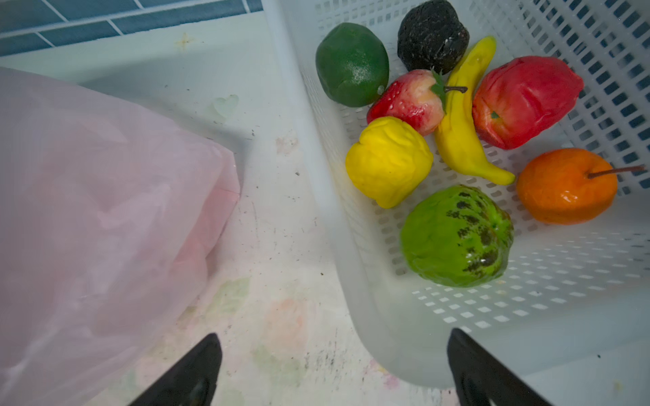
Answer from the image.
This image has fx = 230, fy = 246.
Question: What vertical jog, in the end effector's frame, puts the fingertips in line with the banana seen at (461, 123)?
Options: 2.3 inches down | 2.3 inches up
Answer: 2.3 inches up

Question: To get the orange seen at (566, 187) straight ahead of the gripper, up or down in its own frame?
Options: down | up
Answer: up

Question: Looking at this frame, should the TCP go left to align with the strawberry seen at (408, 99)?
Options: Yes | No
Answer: No

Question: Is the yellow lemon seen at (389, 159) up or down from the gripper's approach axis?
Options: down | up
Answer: up

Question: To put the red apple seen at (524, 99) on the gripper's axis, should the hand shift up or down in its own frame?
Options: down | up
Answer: up

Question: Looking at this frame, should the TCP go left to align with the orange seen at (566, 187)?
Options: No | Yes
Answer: No

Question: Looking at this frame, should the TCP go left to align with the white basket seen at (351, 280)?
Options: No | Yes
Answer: No

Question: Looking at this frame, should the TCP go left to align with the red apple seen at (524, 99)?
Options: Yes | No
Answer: No

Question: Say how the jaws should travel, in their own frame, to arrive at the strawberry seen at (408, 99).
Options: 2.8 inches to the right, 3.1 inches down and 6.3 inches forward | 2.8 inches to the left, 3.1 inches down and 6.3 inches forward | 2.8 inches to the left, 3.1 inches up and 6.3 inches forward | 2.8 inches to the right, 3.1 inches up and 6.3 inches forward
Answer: 2.8 inches to the right, 3.1 inches up and 6.3 inches forward

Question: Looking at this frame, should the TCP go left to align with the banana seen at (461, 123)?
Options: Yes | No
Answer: No

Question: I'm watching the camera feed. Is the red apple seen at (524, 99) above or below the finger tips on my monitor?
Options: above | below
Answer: above

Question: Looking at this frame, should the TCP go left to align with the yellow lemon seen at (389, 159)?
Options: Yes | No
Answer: No

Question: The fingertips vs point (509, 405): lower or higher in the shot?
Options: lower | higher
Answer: higher

